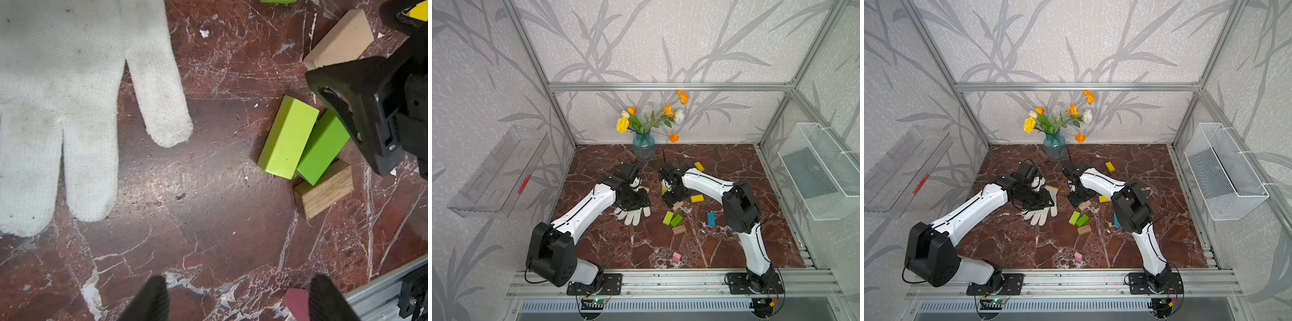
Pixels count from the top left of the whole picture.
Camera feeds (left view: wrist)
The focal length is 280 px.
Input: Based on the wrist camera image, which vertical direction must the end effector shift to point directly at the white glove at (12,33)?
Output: Needs to go up.
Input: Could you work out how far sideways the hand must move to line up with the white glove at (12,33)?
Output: Maybe 4.4 inches left.
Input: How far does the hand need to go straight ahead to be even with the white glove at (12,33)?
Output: Approximately 3.3 inches.
